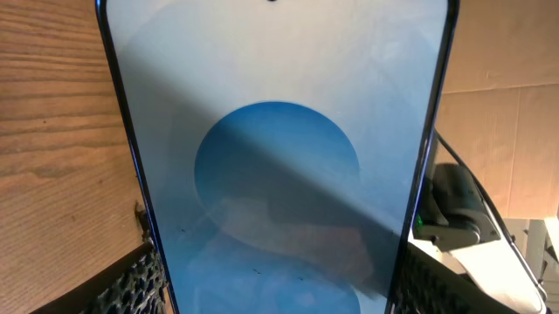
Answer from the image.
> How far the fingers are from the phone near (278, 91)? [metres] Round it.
My estimate: 0.06 m.
